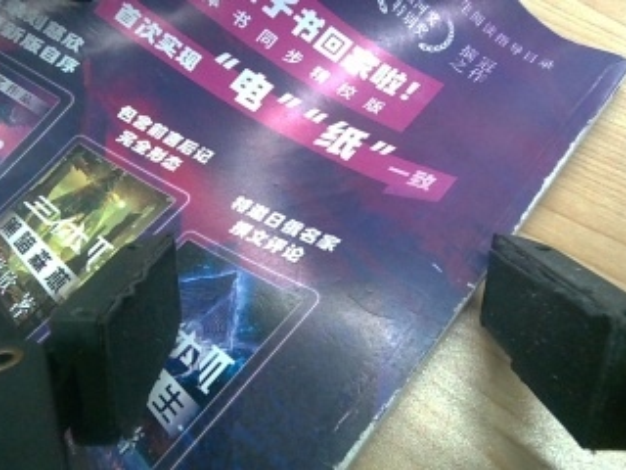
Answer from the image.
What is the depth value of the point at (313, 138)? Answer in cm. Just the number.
13

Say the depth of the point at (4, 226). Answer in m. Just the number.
0.11

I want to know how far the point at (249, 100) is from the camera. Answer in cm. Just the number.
13

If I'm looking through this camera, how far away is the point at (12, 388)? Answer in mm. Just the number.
50

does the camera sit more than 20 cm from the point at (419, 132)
No.

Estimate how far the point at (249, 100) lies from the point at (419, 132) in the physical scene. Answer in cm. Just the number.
5

